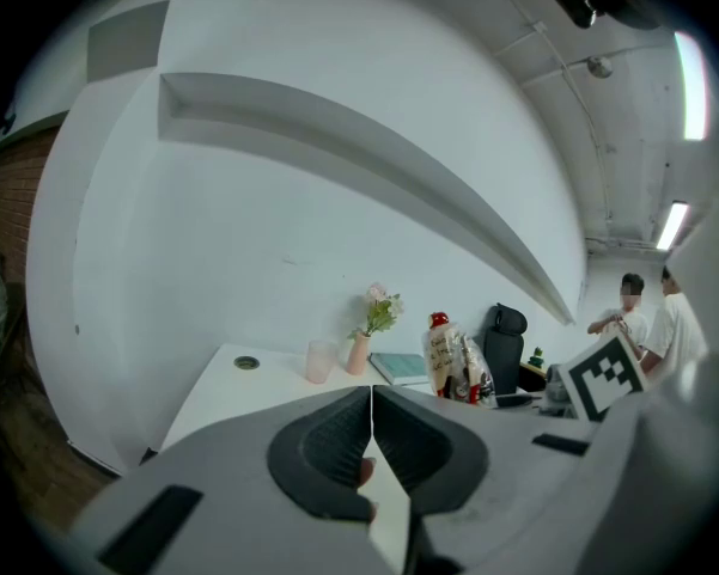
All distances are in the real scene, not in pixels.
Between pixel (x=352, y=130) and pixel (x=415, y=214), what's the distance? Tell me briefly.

From pixel (x=352, y=130) to pixel (x=415, y=214) it is 14.8 in.

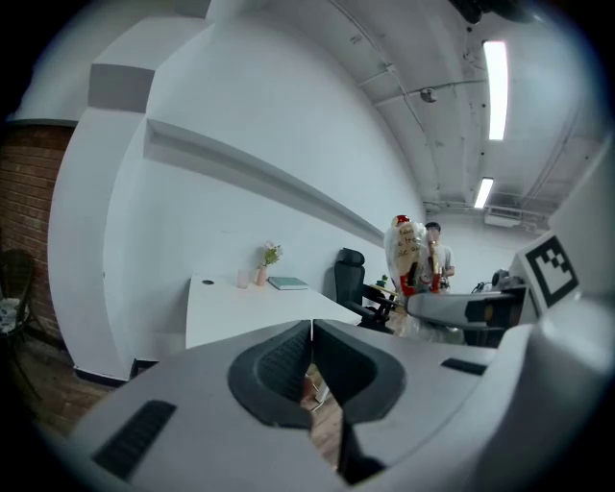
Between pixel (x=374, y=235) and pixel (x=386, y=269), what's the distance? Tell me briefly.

From pixel (x=374, y=235) to pixel (x=386, y=269) it is 36.5 in.

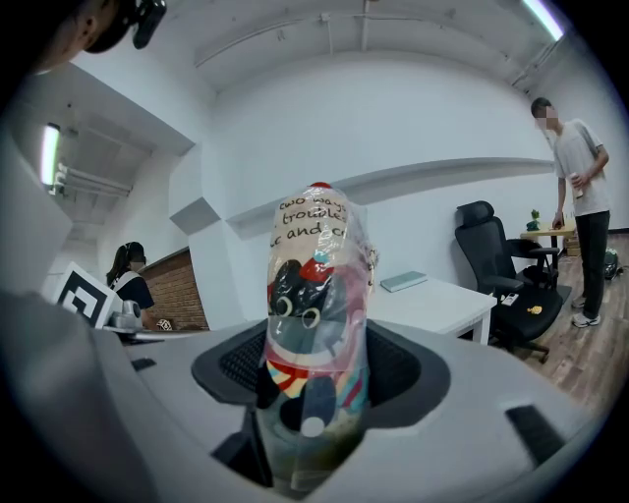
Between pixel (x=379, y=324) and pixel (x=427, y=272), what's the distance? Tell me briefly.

From pixel (x=379, y=324) to pixel (x=427, y=272) it is 44.6 in.

